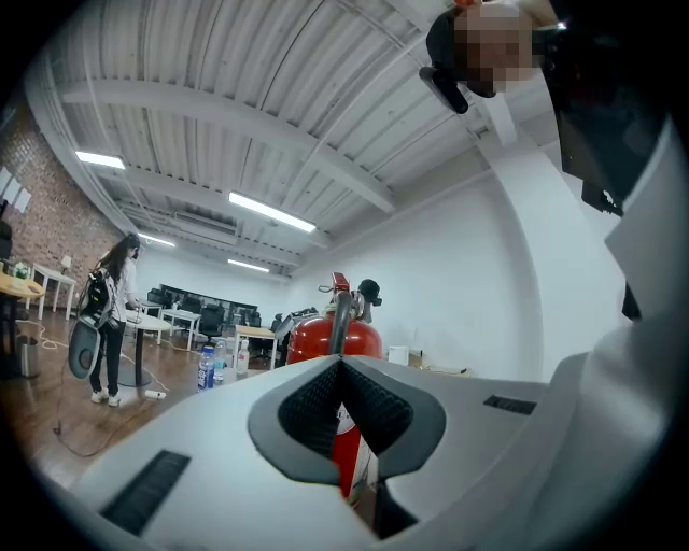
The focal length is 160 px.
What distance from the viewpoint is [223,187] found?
7.233 feet

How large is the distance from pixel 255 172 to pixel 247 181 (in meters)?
0.269

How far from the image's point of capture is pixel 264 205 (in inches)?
72.18

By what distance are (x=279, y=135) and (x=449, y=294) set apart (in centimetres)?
246.1

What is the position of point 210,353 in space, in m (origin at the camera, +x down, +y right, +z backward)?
(0.334, -0.564, -0.528)

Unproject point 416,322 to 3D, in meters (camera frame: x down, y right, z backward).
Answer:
(0.597, 0.887, -1.878)

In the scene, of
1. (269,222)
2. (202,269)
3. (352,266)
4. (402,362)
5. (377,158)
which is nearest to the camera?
(402,362)

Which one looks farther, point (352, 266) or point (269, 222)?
point (352, 266)

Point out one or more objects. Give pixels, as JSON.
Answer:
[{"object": "ribbed industrial ceiling", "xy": [269, 97]}, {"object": "brick wall", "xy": [48, 205]}]

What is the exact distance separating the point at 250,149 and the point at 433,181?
2.409m

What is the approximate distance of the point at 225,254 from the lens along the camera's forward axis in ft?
14.530

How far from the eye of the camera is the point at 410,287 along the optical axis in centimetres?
202.8

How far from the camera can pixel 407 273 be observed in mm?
2098

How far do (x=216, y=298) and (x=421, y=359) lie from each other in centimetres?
553.0

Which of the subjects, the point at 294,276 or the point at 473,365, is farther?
the point at 294,276

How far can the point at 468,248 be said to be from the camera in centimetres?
151.1

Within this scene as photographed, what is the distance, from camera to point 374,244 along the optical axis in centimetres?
267.7

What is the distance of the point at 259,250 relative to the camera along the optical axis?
443.7cm
